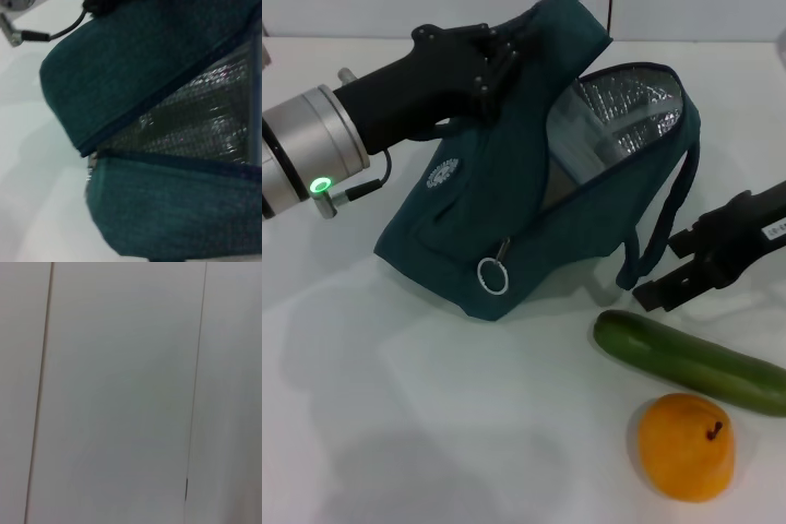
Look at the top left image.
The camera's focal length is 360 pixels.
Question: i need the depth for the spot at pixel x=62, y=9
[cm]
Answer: ~62.3 centimetres

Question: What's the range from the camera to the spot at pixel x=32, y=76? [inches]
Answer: ~20.8 inches

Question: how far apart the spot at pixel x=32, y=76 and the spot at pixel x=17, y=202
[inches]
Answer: ~8.2 inches

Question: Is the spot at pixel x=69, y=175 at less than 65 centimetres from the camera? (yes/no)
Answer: Yes

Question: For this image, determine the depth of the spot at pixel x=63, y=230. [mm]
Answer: ~353 millimetres

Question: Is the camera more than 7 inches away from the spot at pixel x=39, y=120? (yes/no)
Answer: Yes

